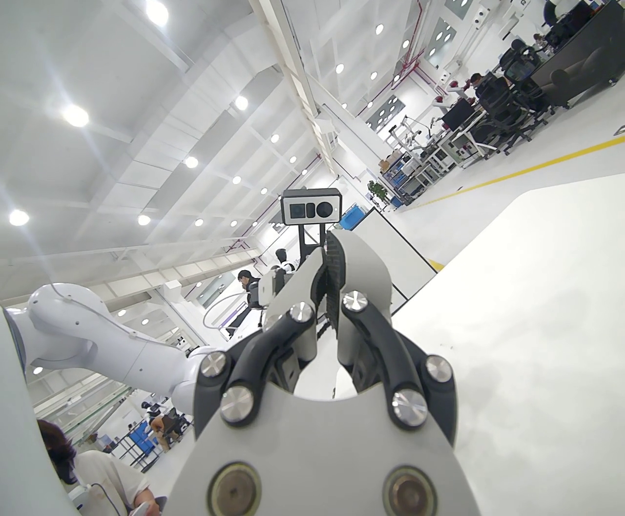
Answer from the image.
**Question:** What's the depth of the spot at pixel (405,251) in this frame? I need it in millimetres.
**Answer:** Approximately 2121 millimetres

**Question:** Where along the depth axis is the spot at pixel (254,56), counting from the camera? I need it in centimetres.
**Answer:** Approximately 312.5 centimetres

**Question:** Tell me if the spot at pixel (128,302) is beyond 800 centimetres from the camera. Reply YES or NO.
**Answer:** NO

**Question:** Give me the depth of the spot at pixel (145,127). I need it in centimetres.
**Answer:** Approximately 283.5 centimetres

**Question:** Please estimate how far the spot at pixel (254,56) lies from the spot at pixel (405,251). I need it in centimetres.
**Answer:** Approximately 334.0 centimetres

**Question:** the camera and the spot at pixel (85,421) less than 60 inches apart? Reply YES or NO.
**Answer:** NO

